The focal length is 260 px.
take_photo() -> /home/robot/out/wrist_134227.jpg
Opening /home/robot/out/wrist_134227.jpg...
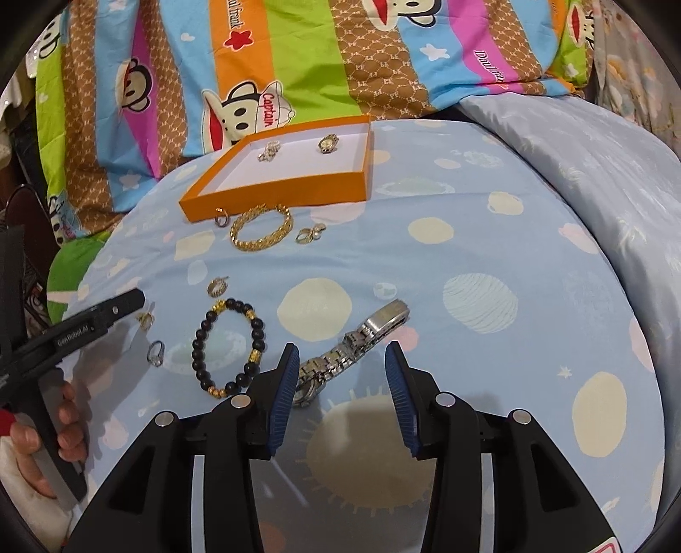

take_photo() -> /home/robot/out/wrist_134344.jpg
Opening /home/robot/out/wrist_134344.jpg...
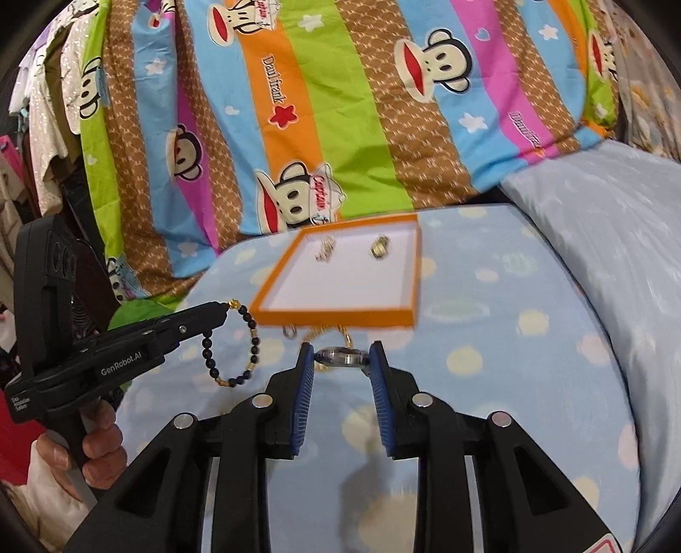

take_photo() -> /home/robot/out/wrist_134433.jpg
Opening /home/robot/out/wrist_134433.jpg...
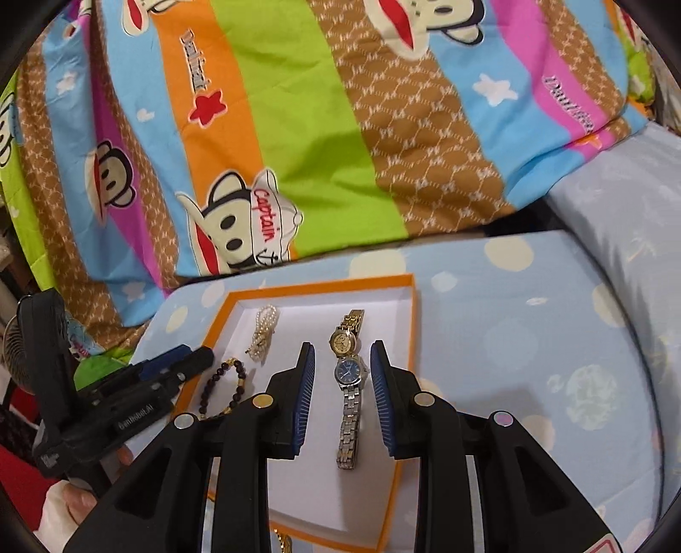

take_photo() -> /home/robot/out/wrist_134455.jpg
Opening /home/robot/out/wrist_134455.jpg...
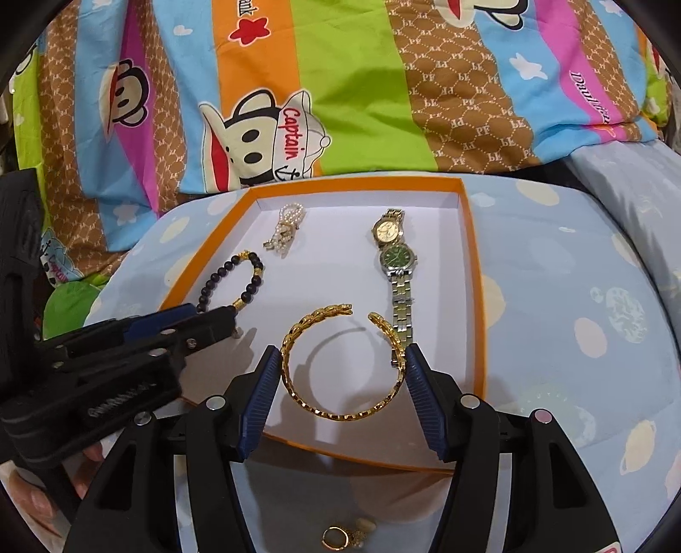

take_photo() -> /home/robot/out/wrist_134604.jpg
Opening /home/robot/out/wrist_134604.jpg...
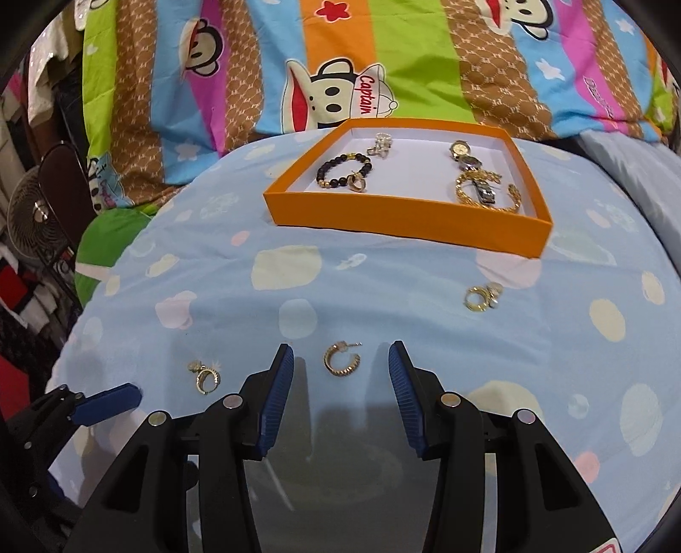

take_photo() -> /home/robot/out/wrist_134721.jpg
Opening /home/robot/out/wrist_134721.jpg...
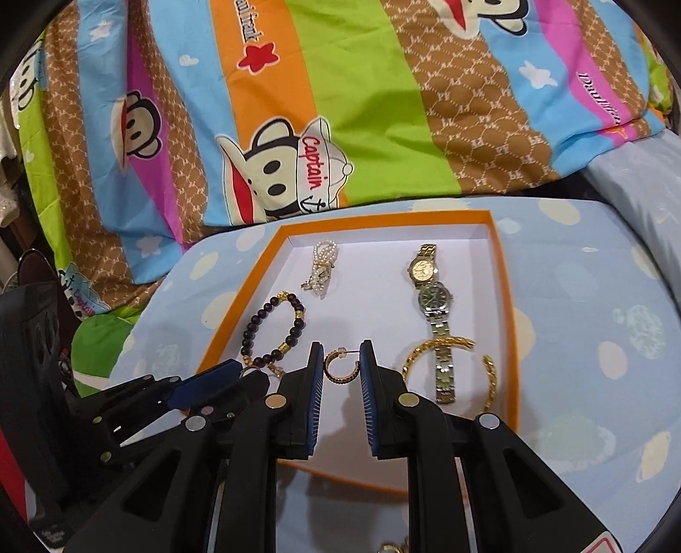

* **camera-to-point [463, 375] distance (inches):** 6
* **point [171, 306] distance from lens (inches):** 12
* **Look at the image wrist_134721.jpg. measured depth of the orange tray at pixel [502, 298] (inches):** 6
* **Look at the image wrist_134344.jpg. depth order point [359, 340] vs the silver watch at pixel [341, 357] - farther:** point [359, 340]
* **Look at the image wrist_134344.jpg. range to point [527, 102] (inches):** 16
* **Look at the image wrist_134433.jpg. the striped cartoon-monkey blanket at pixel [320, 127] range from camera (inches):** 12
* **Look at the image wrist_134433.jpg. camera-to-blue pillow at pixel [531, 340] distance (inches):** 6
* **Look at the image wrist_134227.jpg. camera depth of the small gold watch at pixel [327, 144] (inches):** 12
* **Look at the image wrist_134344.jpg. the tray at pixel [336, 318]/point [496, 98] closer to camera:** tray at pixel [336, 318]
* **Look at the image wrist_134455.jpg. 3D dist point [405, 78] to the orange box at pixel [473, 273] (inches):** 12
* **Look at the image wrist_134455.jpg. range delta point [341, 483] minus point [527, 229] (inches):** -3
